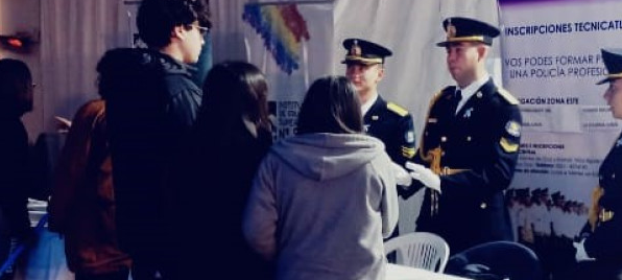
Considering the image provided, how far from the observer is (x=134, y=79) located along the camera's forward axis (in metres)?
2.71

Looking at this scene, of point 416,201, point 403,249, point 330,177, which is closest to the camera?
point 330,177

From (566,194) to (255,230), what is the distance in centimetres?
224

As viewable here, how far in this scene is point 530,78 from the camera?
428 centimetres

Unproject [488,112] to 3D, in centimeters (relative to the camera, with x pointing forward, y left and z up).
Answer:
(377, -70, 11)

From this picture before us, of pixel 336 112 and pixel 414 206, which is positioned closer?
pixel 336 112

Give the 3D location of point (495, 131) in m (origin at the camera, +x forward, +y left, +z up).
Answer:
(3.74, -0.72, 0.03)

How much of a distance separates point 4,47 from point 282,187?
665 centimetres

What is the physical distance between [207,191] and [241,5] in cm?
418

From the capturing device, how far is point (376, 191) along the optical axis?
7.64ft

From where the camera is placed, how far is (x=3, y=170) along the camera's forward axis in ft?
12.8

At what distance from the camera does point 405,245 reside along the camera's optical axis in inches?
143

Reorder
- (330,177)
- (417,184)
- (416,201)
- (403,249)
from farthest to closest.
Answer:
(416,201), (417,184), (403,249), (330,177)

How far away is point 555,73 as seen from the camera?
4161 mm

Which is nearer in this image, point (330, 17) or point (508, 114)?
point (508, 114)

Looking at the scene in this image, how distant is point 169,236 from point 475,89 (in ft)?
5.58

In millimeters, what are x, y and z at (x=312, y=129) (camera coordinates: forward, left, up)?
(2341, -5, 26)

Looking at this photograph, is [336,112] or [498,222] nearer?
[336,112]

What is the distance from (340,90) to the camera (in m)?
2.35

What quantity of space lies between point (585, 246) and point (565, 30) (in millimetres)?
1312

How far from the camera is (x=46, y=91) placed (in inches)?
325

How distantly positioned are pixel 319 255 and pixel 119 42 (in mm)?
5548

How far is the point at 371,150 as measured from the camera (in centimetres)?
233
